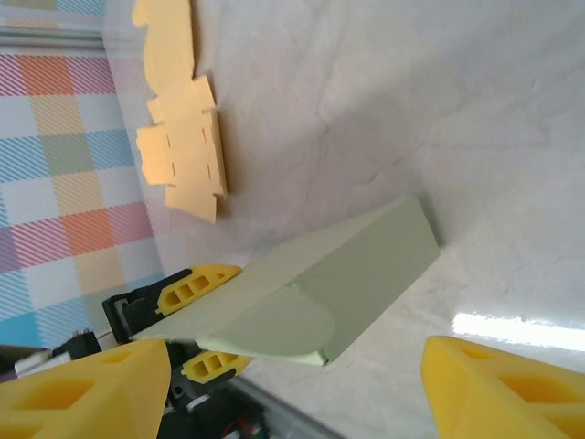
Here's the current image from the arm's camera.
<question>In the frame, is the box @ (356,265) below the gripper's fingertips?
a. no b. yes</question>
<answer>a</answer>
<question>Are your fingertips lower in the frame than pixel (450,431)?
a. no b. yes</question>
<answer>a</answer>
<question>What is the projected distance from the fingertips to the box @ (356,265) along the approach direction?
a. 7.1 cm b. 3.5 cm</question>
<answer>a</answer>
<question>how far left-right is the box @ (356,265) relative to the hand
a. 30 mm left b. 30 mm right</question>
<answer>b</answer>
